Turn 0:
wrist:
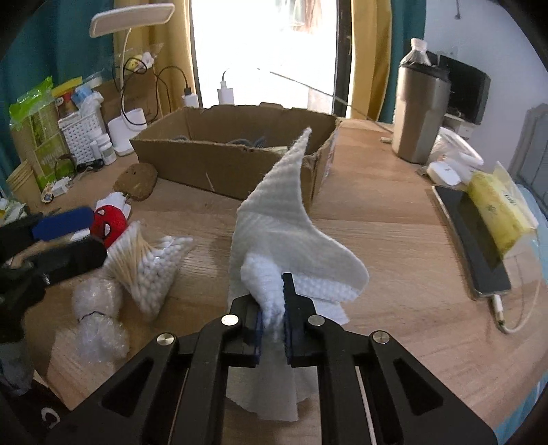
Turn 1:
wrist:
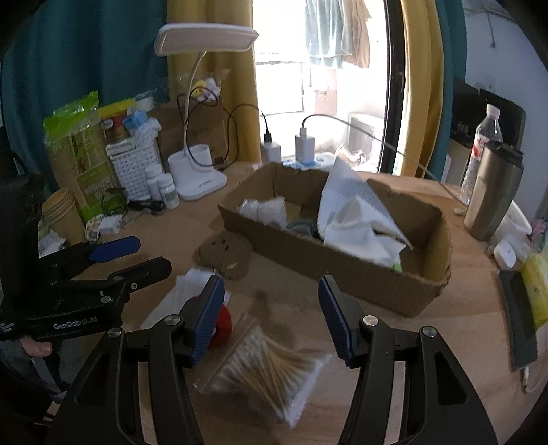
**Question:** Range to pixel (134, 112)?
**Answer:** 31.0cm

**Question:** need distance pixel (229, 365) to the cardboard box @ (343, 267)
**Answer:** 12.9cm

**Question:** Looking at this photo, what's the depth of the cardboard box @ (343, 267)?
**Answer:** 18.1cm

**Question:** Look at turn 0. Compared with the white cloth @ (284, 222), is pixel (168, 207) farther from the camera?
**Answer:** yes

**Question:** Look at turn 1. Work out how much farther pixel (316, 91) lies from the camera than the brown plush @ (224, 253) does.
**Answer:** 144.6cm

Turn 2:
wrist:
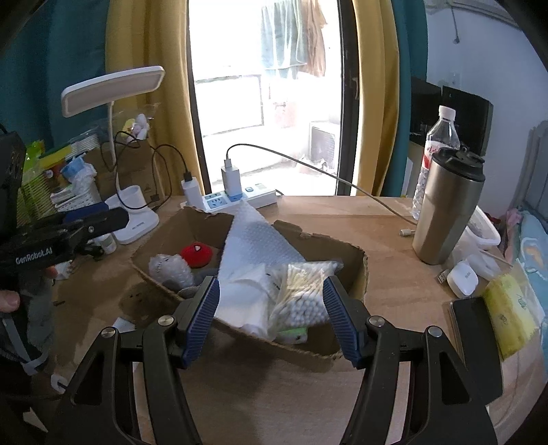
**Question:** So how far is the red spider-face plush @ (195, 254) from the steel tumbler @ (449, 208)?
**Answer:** 34.2cm

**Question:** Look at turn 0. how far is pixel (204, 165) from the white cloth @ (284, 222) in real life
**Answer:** 13.6cm

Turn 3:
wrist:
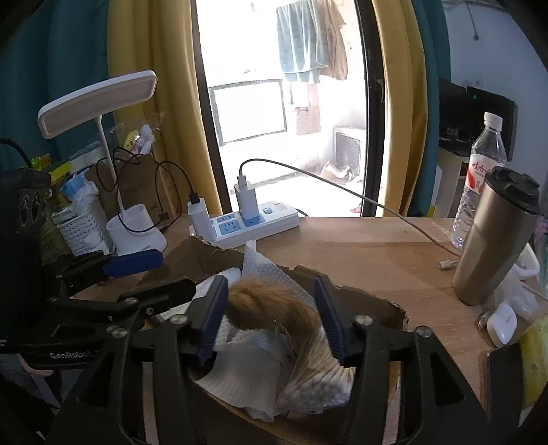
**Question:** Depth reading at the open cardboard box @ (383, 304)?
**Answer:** 15.0cm

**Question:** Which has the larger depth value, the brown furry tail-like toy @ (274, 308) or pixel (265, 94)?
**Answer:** pixel (265, 94)

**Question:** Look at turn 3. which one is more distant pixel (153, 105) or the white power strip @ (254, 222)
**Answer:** pixel (153, 105)

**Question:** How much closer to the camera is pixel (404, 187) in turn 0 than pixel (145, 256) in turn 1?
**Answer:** 3.8cm

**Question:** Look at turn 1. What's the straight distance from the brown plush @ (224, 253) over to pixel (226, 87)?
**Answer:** 45.6cm

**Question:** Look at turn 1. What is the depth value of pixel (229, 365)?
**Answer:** 13.6cm

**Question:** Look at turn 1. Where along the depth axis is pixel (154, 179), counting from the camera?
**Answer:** 34.1cm

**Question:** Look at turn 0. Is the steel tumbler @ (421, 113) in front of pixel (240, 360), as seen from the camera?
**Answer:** no

